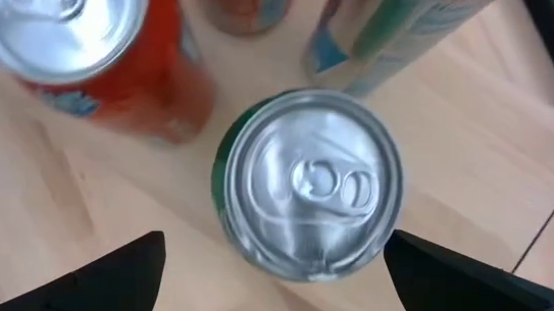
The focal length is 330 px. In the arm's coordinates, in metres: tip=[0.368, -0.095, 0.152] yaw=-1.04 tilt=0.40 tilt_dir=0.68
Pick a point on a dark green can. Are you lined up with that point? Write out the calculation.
Dark green can: at (311, 184)
Going straight down, the gripper lands at: (281, 241)
Error right in the picture ~ 0.008 m
Error up in the picture ~ 0.019 m
Picture right, in the arm's axes = (cos(yaw), sin(yaw)) = (cos(-1.04), sin(-1.04)) = (0.506, -0.862)
Picture up, in the arm's axes = (-sin(yaw), cos(yaw)) = (0.862, 0.506)
Move = error right * picture right + error up * picture up = 0.008 * (0.506, -0.862) + 0.019 * (0.862, 0.506) = (0.020, 0.003) m
New position = tip + move = (0.368, -0.095) + (0.020, 0.003) = (0.388, -0.092) m
Length of the move = sqrt(0.020**2 + 0.003**2) = 0.02022 m
Lined up (within 0.02 m)? 0.02022 >= 0.02, so no
